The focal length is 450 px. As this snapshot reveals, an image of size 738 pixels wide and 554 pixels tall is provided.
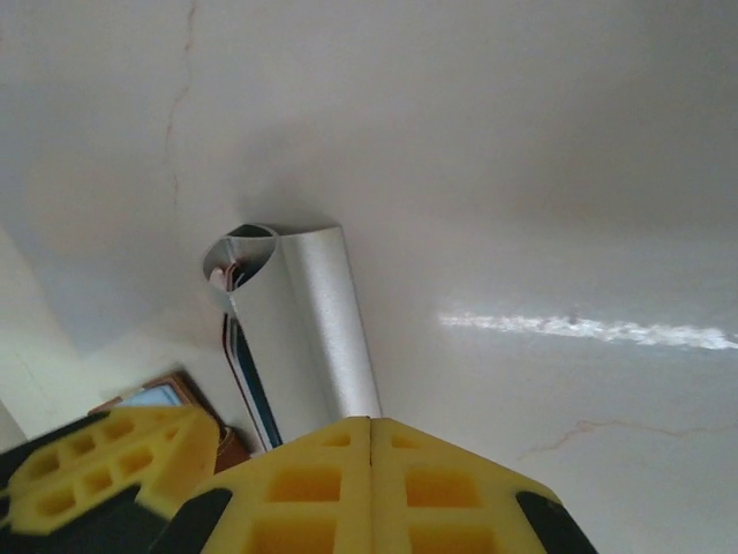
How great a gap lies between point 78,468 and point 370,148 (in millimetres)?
141

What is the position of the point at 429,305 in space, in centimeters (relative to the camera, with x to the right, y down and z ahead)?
(1.9, 0.8, 13.6)

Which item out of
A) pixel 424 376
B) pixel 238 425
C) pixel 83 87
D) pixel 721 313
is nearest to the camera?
pixel 721 313

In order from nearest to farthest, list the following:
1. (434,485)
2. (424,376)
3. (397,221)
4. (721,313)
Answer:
(434,485)
(721,313)
(397,221)
(424,376)

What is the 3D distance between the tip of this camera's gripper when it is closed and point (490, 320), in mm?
52

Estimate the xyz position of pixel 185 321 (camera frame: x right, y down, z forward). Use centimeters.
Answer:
(-8.9, 2.2, 22.2)

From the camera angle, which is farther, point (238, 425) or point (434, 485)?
point (238, 425)

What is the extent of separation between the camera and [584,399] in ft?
0.404

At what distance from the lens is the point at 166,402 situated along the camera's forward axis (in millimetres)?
253

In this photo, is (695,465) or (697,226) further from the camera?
(695,465)

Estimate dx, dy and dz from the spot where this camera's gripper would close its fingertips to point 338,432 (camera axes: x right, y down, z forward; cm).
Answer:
(-0.7, -0.5, -1.2)

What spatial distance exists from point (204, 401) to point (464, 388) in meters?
0.165

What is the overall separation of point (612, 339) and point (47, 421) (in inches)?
23.29

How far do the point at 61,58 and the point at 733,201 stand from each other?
0.223 meters

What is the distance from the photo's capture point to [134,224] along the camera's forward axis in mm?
205

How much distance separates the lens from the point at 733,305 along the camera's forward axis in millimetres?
93

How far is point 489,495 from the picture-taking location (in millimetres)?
63

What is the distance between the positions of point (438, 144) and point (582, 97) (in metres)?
0.034

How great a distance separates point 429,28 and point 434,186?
0.120ft

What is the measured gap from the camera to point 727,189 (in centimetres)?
8.5

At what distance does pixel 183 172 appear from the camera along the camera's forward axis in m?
0.169

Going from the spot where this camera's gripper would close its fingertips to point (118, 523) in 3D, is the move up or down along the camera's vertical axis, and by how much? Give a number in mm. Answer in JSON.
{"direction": "down", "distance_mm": 41}

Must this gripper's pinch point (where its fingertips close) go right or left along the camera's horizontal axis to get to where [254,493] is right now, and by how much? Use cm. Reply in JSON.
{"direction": "left", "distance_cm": 1.7}

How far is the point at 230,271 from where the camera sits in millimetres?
147

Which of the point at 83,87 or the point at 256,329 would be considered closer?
the point at 256,329

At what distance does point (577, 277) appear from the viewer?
109mm

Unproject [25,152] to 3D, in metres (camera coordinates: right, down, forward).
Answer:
(-0.174, -0.063, 0.229)
